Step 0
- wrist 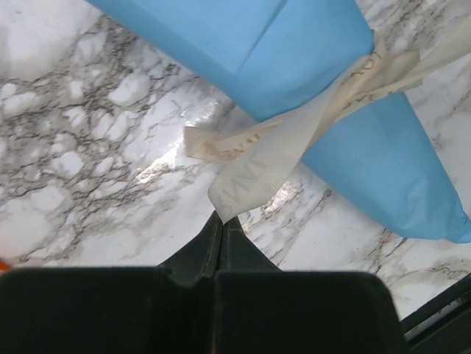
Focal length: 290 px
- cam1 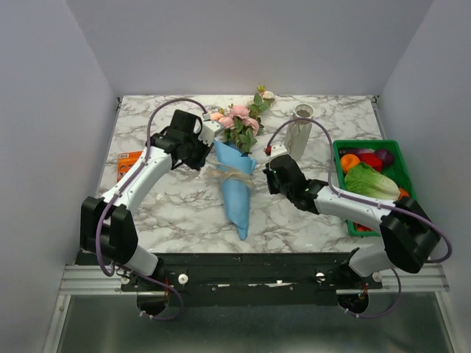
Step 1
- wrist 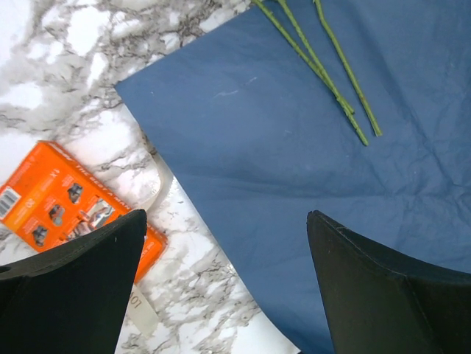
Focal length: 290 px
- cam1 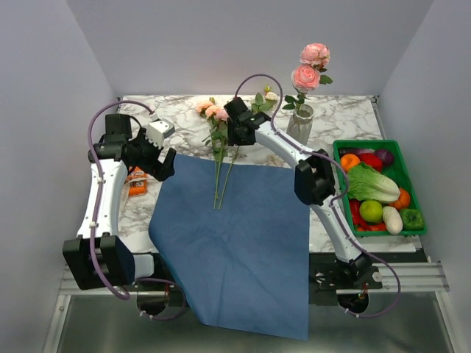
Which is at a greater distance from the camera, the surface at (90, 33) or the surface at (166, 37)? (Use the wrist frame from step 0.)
The surface at (90, 33).
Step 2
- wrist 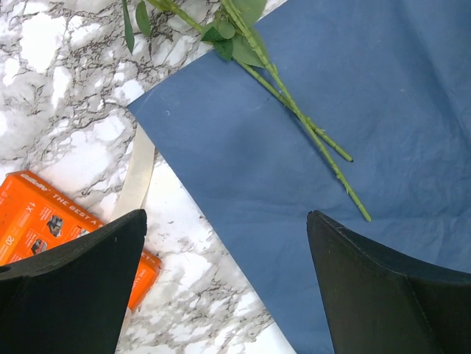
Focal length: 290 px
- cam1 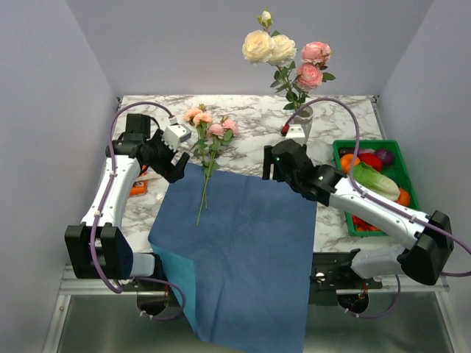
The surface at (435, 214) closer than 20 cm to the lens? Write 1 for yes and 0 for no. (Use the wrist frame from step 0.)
0
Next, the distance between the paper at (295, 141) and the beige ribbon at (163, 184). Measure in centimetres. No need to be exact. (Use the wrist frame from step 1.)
16 cm.
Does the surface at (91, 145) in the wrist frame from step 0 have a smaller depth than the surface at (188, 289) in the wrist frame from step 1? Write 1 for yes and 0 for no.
1
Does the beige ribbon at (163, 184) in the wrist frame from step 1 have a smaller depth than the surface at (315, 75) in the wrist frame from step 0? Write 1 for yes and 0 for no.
0
